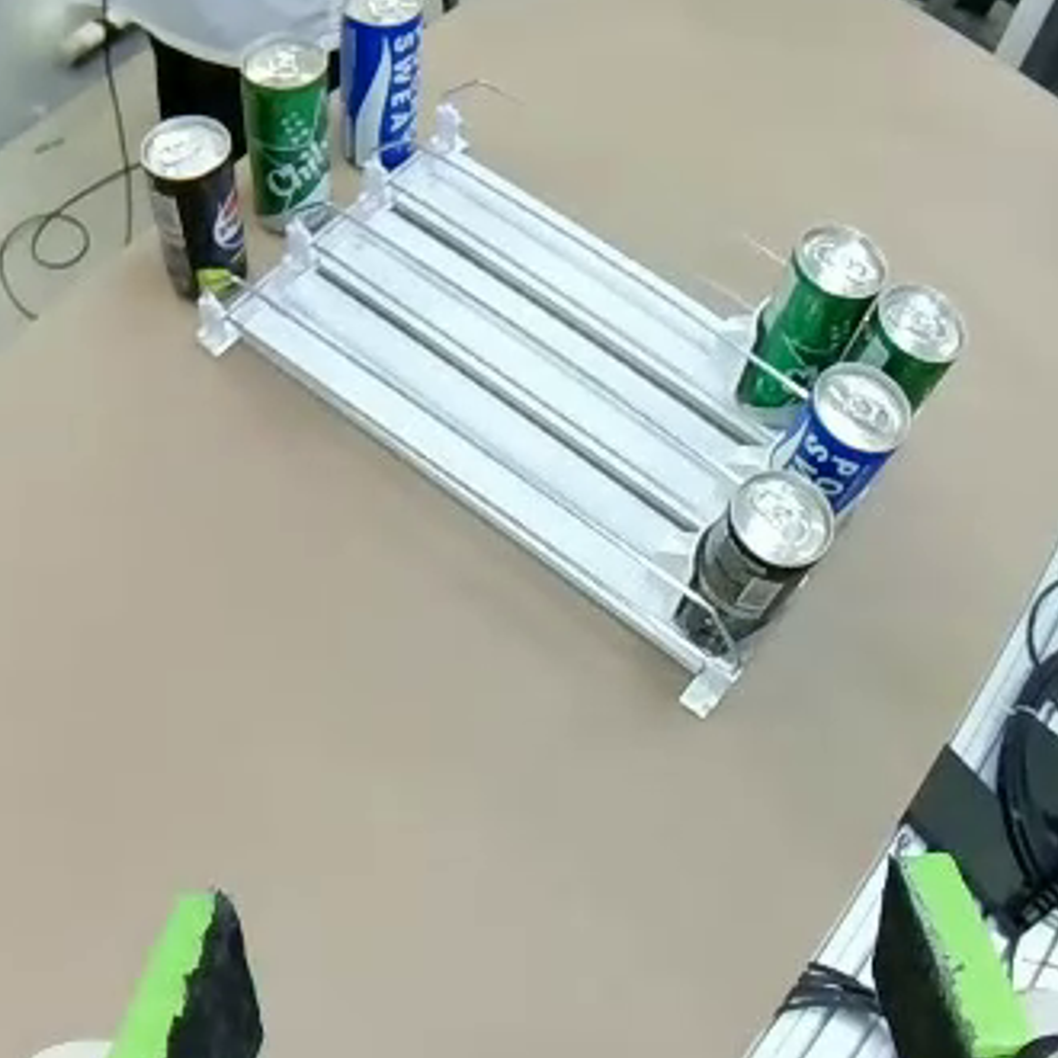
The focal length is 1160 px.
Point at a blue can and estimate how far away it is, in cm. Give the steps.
Position in the image: (854, 421)
Opposite edges: (809, 403), (882, 460)
Span in pixels = √((882 − 809)² + (460 − 403)²) = 93 px
Physical span ≈ 4.5 cm
Depth = focal length × physical span ÷ span in pixels = 1160 × 4.5 ÷ 93 = 56.1 cm
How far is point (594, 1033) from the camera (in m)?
0.548
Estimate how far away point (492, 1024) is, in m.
0.545
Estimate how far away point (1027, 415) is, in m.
0.732
